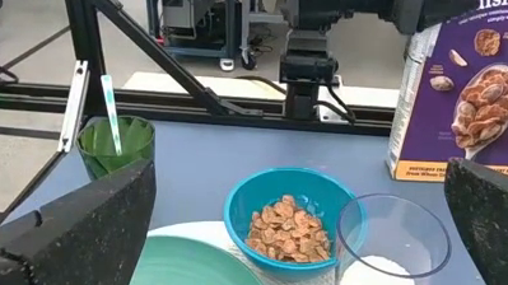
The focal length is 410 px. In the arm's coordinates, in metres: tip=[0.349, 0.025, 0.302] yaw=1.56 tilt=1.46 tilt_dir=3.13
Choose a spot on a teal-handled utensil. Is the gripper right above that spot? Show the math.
Teal-handled utensil: at (113, 113)
Where the gripper would land: below the image
Offset right in the image ≈ -0.183 m
Offset up in the image ≈ 0.341 m
Image right, in the arm's axes = (cos(yaw), sin(yaw)) = (cos(1.56), sin(1.56)) = (0.011, 1.000)
Image up, in the arm's axes = (-sin(yaw), cos(yaw)) = (-1.000, 0.011)
Move = offset right × image right + offset up × image up = -0.183 × (0.011, 1.000) + 0.341 × (-1.000, 0.011) = (-0.343, -0.179) m
Target = tip + move = (0.349, 0.025) + (-0.343, -0.179) = (0.006, -0.154) m
Length of the move = √((-0.343)² + (-0.179)²) = 0.387 m
Lined up (within 0.02 m)? 0.387 ≥ 0.02, so no
